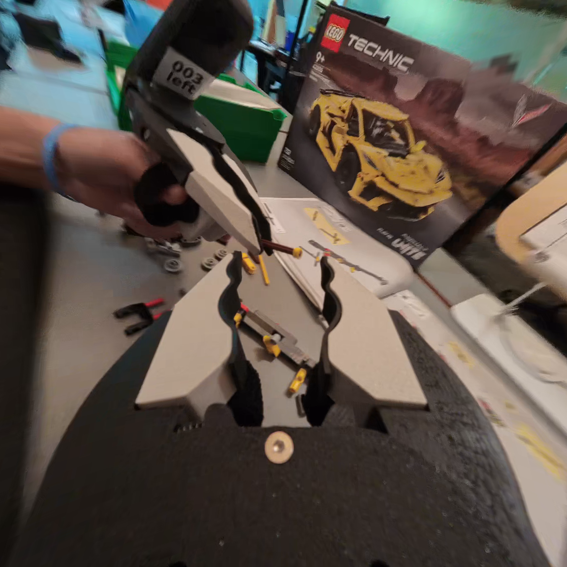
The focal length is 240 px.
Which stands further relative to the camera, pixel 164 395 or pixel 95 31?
pixel 95 31

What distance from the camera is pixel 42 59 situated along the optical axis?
1.718 feet

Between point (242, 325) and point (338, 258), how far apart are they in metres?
0.197

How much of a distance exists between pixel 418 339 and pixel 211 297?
0.079m

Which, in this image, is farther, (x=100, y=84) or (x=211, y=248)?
(x=100, y=84)

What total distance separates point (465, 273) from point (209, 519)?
619 millimetres

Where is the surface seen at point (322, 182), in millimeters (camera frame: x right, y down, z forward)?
(82, -212, 499)

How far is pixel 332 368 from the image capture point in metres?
0.071

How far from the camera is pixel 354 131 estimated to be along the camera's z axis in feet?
1.398

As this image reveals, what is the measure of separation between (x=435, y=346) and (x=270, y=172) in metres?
0.450

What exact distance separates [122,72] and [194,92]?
42.2 centimetres

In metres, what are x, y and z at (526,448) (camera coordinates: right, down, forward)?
(0.263, 0.178, 0.257)

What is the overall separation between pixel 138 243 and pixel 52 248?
0.237ft

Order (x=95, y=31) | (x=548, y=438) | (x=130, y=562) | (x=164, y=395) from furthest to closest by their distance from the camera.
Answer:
(x=95, y=31) → (x=548, y=438) → (x=164, y=395) → (x=130, y=562)

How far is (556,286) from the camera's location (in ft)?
0.912

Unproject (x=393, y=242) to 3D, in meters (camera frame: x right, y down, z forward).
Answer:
(0.208, -0.077, 0.451)

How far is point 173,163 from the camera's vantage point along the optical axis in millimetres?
152

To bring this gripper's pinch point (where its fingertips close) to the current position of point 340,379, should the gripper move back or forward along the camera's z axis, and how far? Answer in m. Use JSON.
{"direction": "back", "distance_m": 0.084}

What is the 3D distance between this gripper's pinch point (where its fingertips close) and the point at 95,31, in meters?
1.290

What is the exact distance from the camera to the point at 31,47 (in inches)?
21.68

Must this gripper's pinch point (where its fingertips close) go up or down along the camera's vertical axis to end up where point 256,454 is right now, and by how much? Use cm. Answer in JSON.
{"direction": "down", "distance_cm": 5.0}

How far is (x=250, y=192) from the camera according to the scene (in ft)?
0.613

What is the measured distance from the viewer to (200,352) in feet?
0.247

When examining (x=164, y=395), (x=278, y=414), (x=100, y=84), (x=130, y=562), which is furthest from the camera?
(x=100, y=84)

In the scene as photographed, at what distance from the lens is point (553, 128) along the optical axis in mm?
286

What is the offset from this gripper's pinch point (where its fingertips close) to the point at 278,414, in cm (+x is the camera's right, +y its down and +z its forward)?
(-0.4, 12.5, 4.7)

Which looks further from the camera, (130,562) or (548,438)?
(548,438)
